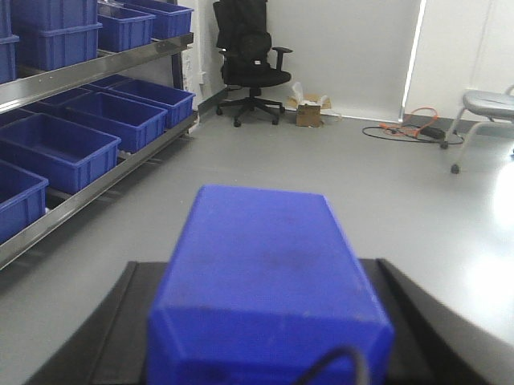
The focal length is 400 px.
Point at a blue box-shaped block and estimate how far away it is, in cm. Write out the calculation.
Pixel: (265, 288)
Edge pixels: (160, 285), (370, 285)
Size in pixels = 370 − 160 = 210 px
Physical size ≈ 4.1 cm
Distance = focal length × physical size ÷ size in pixels = 400 × 4.1 ÷ 210 = 7.8 cm
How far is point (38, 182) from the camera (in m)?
1.520
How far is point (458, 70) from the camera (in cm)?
300.6
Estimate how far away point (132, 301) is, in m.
0.087
